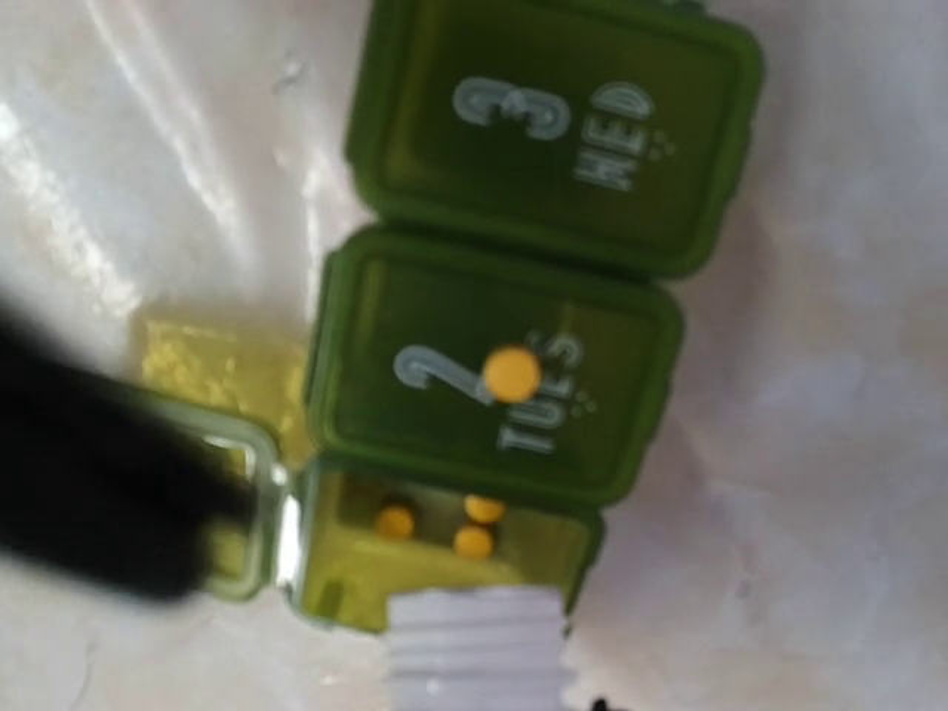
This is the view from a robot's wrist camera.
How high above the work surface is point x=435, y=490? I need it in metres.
0.022
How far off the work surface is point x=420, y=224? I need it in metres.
0.025
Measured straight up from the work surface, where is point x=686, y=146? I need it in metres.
0.025
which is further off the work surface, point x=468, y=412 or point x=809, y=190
point x=468, y=412
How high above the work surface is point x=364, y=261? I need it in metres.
0.025
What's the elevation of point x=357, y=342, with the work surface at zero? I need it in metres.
0.025
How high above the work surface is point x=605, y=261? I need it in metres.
0.025
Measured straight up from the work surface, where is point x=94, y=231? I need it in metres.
0.000
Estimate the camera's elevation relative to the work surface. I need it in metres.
0.106
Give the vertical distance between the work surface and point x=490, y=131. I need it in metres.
0.025
